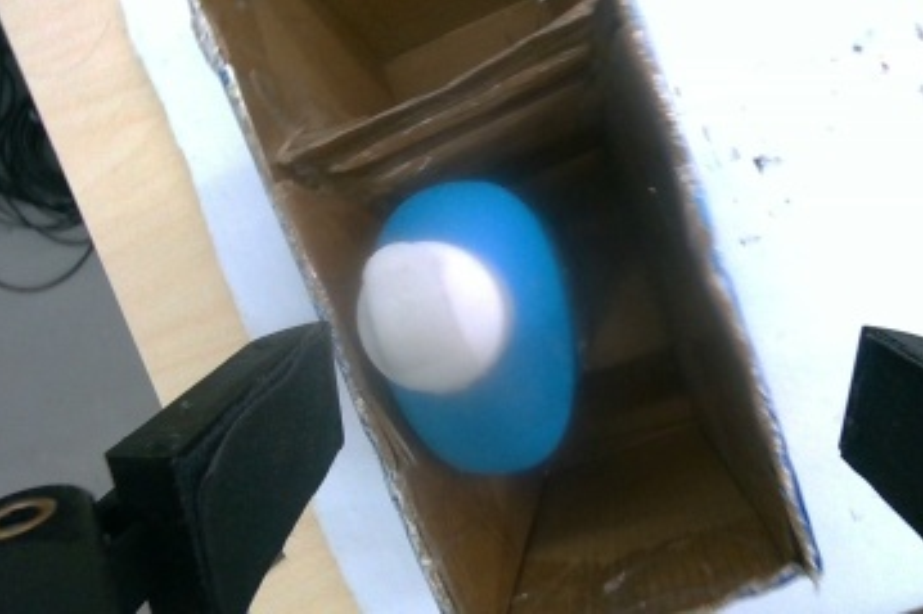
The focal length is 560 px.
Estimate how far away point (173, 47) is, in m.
0.330
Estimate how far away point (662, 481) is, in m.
0.238
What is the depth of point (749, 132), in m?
0.295
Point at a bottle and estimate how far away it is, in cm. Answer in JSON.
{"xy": [489, 332], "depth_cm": 11.8}
